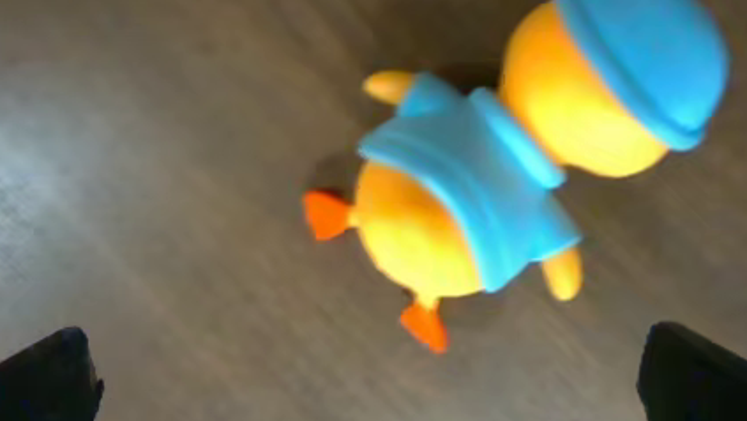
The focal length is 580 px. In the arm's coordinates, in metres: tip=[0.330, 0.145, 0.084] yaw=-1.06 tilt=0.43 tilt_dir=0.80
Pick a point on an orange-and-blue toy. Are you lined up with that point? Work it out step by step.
Orange-and-blue toy: at (617, 61)
Going straight down, the gripper lands at: (397, 275)
Error right in the picture: about 0.050 m
Error up in the picture: about 0.054 m
Picture right, in the arm's axes = (cos(yaw), sin(yaw)) = (cos(-1.06), sin(-1.06)) = (0.489, -0.872)
Picture up, in the arm's axes = (-sin(yaw), cos(yaw)) = (0.872, 0.489)
Move = error right * picture right + error up * picture up = 0.050 * (0.489, -0.872) + 0.054 * (0.872, 0.489) = (0.072, -0.017) m
New position = tip + move = (0.330, 0.145) + (0.072, -0.017) = (0.402, 0.128) m
Distance to move = sqrt(0.072^2 + (-0.017)^2) = 0.074 m
Lined up (within 0.02 m)? 0.074 >= 0.02, so no
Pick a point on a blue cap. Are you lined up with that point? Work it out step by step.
Blue cap: at (641, 25)
Going straight down, the gripper lands at: (397, 275)
Error right in the picture: about 0.055 m
Error up in the picture: about 0.062 m
Picture right, in the arm's axes = (cos(yaw), sin(yaw)) = (cos(-1.06), sin(-1.06)) = (0.489, -0.872)
Picture up, in the arm's axes = (-sin(yaw), cos(yaw)) = (0.872, 0.489)
Move = error right * picture right + error up * picture up = 0.055 * (0.489, -0.872) + 0.062 * (0.872, 0.489) = (0.081, -0.018) m
New position = tip + move = (0.330, 0.145) + (0.081, -0.018) = (0.411, 0.127) m
Distance to move = sqrt(0.081^2 + (-0.018)^2) = 0.083 m
Lined up (within 0.02 m)? 0.083 >= 0.02, so no
